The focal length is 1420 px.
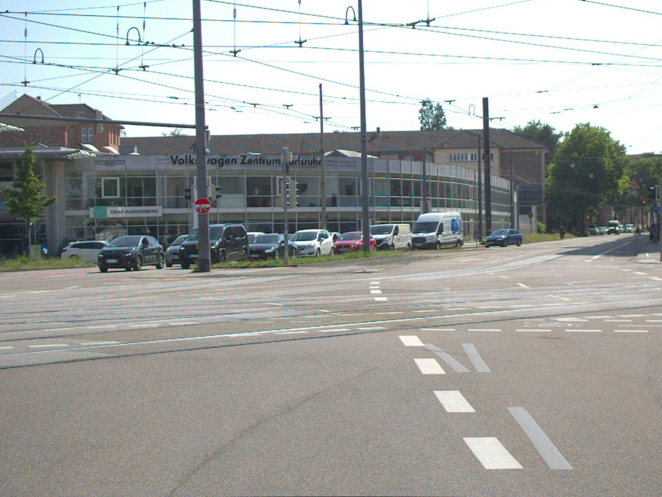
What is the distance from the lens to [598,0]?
25.4m

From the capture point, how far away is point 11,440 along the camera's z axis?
1061 centimetres

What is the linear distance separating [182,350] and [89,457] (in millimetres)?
7802

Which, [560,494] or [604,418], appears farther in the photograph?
[604,418]

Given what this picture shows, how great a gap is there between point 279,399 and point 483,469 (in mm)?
3883

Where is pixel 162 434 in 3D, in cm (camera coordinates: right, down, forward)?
(-132, 145, 1110)

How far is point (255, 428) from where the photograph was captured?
447 inches

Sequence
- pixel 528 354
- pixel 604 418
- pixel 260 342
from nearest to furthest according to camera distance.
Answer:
pixel 604 418 → pixel 528 354 → pixel 260 342

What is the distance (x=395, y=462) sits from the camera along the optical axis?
973 centimetres

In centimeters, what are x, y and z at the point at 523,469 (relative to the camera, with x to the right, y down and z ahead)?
(130, 147, 955)

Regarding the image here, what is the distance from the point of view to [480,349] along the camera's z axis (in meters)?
17.8

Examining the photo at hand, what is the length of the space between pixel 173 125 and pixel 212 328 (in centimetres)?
3176

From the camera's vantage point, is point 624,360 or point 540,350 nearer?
point 624,360

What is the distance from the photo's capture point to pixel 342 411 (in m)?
12.3

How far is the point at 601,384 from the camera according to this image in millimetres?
14369

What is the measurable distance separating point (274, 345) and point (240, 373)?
321 cm

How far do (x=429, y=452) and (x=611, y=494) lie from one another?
6.25 ft

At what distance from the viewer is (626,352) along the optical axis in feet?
57.6

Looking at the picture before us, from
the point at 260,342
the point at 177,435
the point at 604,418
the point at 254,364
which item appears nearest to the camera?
the point at 177,435

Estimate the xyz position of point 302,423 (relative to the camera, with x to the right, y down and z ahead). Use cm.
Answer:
(-23, 143, 1168)

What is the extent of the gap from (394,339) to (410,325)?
2217 mm

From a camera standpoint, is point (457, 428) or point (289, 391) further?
point (289, 391)

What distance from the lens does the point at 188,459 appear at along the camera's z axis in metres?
9.83
